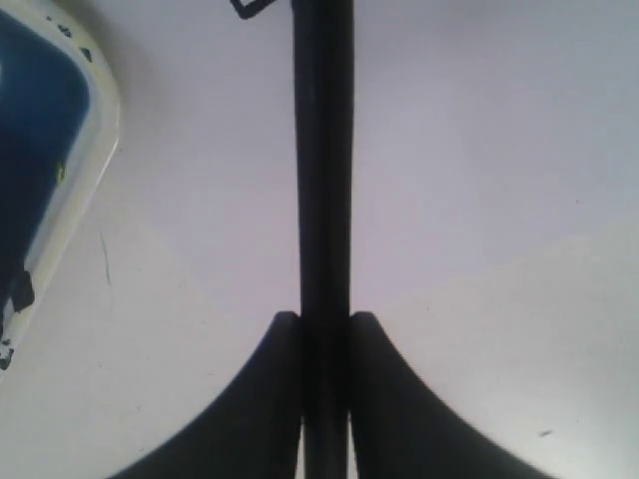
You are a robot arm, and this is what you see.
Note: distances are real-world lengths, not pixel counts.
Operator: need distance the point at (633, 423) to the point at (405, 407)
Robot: 0.187 m
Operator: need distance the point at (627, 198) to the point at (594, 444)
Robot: 0.121 m
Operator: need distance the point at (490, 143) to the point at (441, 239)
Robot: 0.040 m
